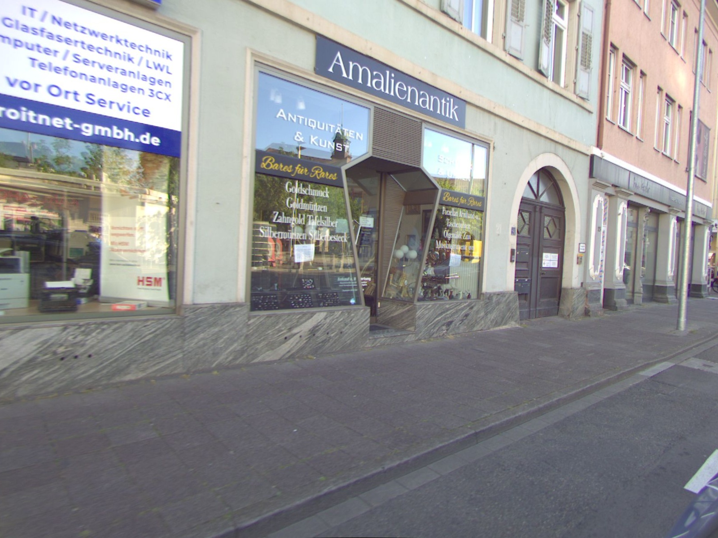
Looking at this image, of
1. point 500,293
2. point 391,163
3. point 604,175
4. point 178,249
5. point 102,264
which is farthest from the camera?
point 604,175

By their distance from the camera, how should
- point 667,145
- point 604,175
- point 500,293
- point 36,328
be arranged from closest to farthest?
point 36,328, point 500,293, point 604,175, point 667,145

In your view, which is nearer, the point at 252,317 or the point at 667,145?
the point at 252,317

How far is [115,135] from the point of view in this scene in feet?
13.4

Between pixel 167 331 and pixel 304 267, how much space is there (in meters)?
2.11

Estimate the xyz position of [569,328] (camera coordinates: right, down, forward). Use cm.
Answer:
(412, 112, 869)

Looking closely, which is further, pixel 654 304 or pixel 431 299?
pixel 654 304

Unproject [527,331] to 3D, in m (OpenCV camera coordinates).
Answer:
(3.11, 1.10, 8.18)

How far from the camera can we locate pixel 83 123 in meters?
3.89

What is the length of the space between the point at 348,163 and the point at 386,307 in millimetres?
2531

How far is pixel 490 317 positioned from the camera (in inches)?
319

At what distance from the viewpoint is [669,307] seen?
13.0 metres

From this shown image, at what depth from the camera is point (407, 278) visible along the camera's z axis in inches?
286

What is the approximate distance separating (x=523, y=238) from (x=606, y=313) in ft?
11.6

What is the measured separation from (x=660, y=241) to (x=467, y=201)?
37.9 ft

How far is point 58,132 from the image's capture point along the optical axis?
12.5 feet

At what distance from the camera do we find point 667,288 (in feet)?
49.9

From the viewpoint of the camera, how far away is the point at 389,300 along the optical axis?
286 inches

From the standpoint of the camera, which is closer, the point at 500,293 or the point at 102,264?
the point at 102,264

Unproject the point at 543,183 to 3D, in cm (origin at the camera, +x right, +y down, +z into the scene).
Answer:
(412, -183, 988)

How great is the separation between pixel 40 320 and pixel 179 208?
1.50 m

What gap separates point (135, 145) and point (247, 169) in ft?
3.68

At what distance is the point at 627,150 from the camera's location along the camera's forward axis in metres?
12.2
